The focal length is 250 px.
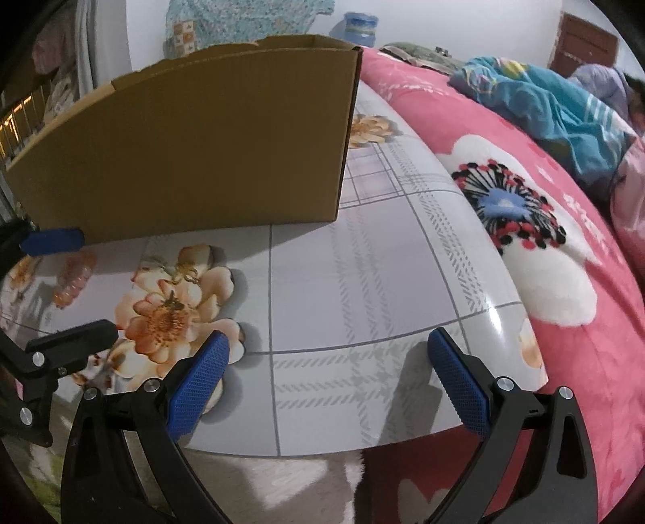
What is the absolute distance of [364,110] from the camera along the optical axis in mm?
265

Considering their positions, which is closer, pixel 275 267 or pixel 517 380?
pixel 517 380

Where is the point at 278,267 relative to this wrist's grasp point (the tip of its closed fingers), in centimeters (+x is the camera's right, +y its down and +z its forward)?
(-3.1, -3.5, 1.4)

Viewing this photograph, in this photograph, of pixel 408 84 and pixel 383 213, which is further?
pixel 408 84

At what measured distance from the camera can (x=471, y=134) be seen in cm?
21.7

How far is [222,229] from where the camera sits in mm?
156

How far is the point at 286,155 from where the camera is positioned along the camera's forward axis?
117mm

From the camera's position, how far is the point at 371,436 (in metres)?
0.093

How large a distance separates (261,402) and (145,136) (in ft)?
0.470

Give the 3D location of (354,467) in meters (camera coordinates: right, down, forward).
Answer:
(0.011, 0.096, 0.089)

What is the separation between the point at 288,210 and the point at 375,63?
53.6 centimetres

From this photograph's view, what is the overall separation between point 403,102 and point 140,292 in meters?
0.386

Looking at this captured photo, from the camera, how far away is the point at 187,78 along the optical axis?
69mm

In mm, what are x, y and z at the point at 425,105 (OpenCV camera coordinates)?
(132, -221, 274)

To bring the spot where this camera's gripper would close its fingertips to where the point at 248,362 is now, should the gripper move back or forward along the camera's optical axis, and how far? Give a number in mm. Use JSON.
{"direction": "back", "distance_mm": 19}

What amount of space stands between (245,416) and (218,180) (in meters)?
0.123

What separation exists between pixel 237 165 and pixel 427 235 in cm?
12.0

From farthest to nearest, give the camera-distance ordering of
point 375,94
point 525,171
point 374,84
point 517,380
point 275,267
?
point 374,84
point 375,94
point 525,171
point 275,267
point 517,380

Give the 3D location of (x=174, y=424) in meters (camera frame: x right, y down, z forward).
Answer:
(-0.046, 0.047, 0.051)

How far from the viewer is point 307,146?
11.5 cm

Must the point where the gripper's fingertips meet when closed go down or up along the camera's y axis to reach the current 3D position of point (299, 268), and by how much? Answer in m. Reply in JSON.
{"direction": "up", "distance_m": 0.035}

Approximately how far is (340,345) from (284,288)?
0.044 meters

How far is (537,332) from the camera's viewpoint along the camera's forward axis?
0.110 meters

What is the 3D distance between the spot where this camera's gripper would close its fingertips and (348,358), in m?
0.019

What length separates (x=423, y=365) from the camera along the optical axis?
11.1 centimetres

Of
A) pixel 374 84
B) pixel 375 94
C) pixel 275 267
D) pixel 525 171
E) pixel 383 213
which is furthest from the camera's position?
pixel 374 84

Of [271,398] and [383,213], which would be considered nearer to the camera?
[271,398]
